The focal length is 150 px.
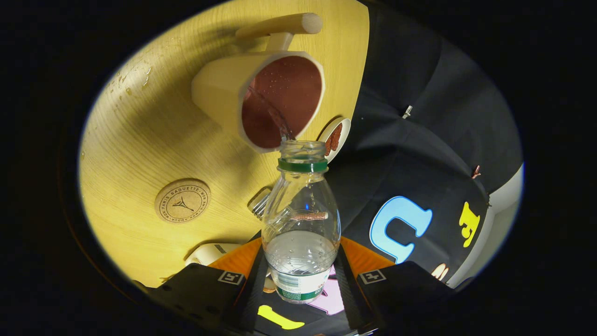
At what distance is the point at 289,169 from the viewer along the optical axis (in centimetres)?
9.3

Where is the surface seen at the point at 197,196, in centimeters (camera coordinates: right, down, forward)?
(-15.6, 3.8, 18.6)

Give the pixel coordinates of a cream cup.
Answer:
(258, 102)

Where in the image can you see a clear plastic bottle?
(301,219)

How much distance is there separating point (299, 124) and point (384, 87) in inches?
35.42

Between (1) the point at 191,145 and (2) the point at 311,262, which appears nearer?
(2) the point at 311,262

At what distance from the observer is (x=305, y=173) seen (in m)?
0.093

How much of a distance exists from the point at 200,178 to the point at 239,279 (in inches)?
6.65

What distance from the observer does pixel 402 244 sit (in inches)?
19.58

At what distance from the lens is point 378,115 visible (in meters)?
0.782

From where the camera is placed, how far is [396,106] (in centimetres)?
71.5

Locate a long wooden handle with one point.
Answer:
[279,25]

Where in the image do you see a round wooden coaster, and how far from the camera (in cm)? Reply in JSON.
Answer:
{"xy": [182, 201], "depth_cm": 16.2}

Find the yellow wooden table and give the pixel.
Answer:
[139, 140]

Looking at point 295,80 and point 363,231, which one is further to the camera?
point 363,231

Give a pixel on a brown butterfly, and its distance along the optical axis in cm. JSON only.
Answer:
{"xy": [335, 137], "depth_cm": 49.2}

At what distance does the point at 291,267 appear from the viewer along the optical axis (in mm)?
92

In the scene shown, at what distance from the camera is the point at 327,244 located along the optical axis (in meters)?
0.095

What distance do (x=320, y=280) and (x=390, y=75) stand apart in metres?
0.998

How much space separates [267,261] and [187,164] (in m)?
0.153

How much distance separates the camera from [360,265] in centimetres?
8.1

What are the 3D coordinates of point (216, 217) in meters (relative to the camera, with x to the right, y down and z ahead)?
(-0.167, 0.097, 0.252)
